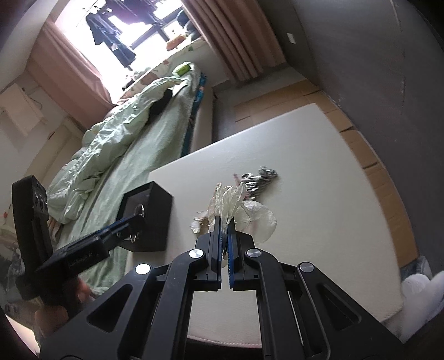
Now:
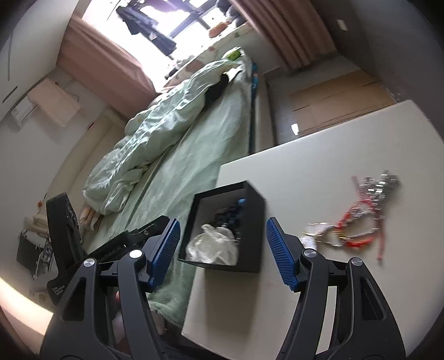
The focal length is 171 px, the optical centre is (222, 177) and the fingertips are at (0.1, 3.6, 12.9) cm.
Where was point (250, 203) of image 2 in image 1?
[154, 198]
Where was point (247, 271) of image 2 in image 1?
[156, 250]
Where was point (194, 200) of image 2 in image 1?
[123, 199]
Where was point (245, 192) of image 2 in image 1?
[150, 190]
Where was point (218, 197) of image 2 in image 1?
[138, 195]
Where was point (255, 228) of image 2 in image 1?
[159, 216]
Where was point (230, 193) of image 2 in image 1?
[145, 191]
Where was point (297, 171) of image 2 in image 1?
[196, 173]
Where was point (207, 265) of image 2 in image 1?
[133, 249]
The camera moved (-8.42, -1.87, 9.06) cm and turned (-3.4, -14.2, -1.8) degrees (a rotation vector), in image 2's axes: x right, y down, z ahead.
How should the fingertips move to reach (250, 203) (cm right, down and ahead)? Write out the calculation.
Match in image 1: (154, 198)
Lens distortion: too large to triangulate
Estimated depth ≈ 22.2 cm
Right of the camera = (x - centre x) * depth / focal length = (250 - 222) * 22.2 / 171 = 3.6 cm
Down from the camera = (y - centre y) * depth / focal length = (203 - 177) * 22.2 / 171 = 3.4 cm
Offset = (right, down, depth) - fingertips = (3.6, 3.4, 22.2) - (0.1, 3.6, 12.9) = (3.5, -0.2, 9.3) cm
Would closing now pinch that exact spot? no
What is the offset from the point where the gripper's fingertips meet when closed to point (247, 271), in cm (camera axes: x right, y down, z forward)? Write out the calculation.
Match in image 1: (156, 250)
Lens distortion: too large to triangulate
Estimated depth ≈ 19.2 cm
Right of the camera ≈ 3.1 cm
Down from the camera ≈ 12.0 cm
Offset = (right, down, depth) - fingertips = (3.1, 12.0, 19.2) - (0.1, 3.6, 12.9) = (3.0, 8.4, 6.3) cm
Would closing now pinch that exact spot? no
